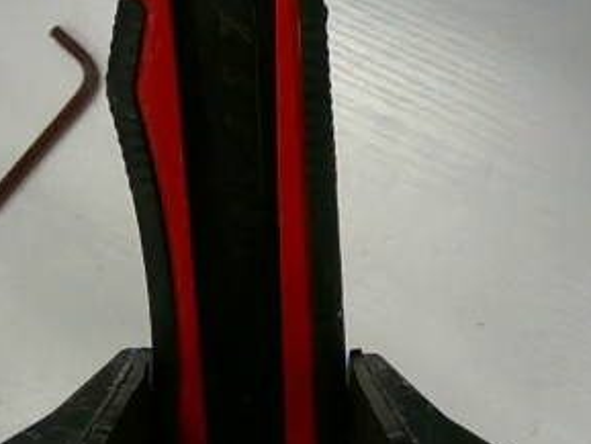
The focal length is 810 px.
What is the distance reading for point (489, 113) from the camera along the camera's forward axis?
31.3 cm

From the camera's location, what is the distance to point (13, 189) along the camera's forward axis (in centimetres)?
34.7

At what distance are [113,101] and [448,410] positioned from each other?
22.1 cm

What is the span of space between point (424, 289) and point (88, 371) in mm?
141

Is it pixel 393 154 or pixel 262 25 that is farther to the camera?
pixel 393 154

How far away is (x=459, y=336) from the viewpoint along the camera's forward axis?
0.998ft

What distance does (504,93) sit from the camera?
12.34 inches

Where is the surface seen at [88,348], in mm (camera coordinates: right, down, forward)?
(-86, 53, 331)

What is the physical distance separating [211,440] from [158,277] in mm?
27

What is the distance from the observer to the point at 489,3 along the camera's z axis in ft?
1.048

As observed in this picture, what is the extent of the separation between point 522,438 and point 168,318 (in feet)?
0.691

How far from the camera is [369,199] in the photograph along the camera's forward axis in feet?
1.042

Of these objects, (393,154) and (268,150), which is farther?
(393,154)

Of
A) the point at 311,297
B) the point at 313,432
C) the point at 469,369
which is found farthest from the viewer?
the point at 469,369

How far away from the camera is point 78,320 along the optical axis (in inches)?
13.12

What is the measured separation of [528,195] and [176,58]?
21.8 centimetres

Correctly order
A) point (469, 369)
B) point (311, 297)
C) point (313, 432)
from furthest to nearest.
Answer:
point (469, 369), point (311, 297), point (313, 432)

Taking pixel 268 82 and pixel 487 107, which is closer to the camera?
pixel 268 82

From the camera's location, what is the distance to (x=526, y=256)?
0.304 m

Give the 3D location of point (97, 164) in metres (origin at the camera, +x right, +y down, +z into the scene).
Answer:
(-0.085, -0.024, 0.341)

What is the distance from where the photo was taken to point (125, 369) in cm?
12.3

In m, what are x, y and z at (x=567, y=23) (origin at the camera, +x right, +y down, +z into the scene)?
(0.102, -0.075, 0.313)
